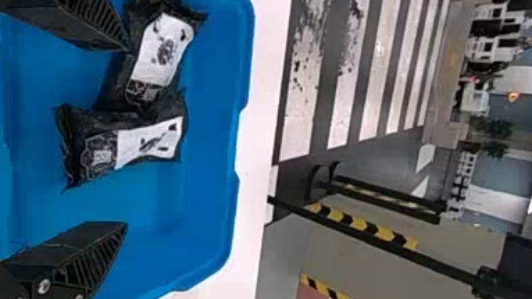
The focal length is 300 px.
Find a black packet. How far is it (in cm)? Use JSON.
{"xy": [113, 141], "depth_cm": 25.3}
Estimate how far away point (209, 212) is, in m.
0.37
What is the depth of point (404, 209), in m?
2.07
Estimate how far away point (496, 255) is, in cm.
197.7
